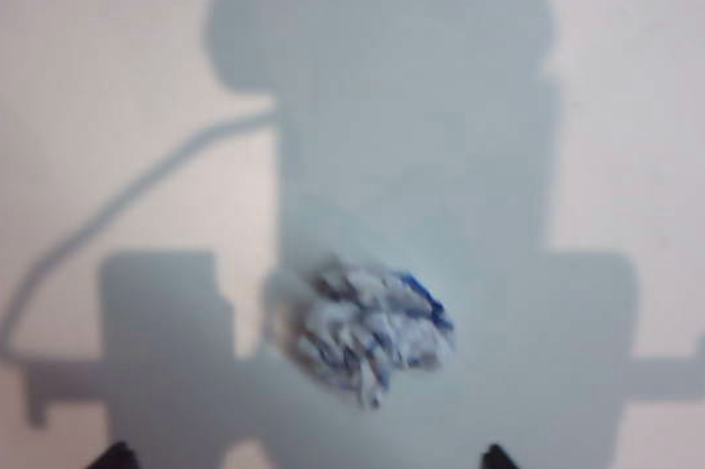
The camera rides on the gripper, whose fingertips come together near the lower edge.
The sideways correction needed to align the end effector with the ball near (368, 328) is 8 millimeters to the right.
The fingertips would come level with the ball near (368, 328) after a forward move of 53 millimeters.
